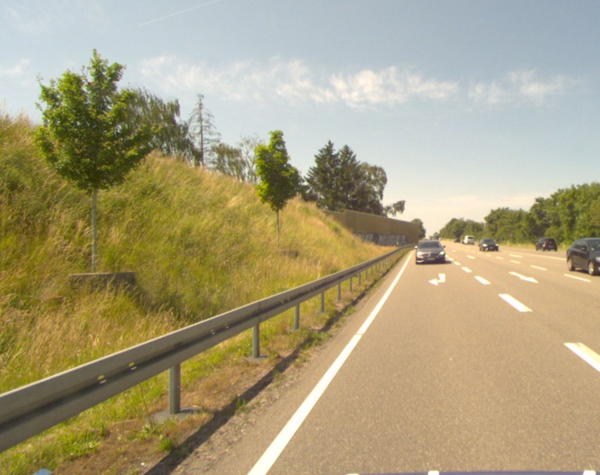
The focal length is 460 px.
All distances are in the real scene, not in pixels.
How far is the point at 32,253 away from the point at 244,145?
5949 cm

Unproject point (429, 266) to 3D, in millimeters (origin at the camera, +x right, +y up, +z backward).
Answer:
(7796, -1696, -26426)

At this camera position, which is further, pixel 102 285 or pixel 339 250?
pixel 339 250

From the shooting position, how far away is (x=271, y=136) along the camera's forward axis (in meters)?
21.3

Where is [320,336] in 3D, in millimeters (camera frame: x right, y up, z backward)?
(457, -1788, -8533)

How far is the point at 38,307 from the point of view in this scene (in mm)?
10751

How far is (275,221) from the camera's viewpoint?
24079mm

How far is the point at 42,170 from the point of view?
14.4 meters

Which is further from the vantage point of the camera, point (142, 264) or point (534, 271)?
point (534, 271)

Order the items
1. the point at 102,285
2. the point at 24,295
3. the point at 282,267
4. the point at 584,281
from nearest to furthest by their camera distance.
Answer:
the point at 24,295 → the point at 102,285 → the point at 584,281 → the point at 282,267

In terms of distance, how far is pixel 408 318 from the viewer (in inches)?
371

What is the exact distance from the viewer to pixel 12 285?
10812mm

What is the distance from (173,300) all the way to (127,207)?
4.61m

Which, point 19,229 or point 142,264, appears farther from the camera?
point 142,264

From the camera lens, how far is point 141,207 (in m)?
16.4

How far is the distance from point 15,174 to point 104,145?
281cm

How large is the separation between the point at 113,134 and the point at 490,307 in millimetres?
9788

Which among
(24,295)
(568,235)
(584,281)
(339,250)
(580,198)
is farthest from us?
(568,235)

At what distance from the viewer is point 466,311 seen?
9.80m

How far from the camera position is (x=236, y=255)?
16.8m

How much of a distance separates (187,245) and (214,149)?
43.8 metres

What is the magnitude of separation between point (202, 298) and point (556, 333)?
907 centimetres

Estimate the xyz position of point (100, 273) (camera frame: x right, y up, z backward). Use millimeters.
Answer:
(-4261, -840, -12414)
